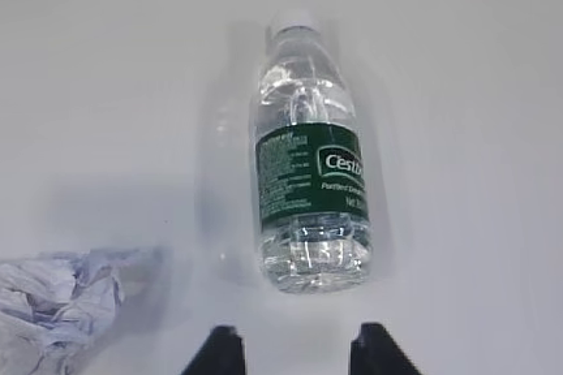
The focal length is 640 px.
- Using the camera's axis convention (x right, y down, z forward), give the vector in inches that goes from the gripper's fingertips to the bottle.
= (0.2, -2.1, 8.6)
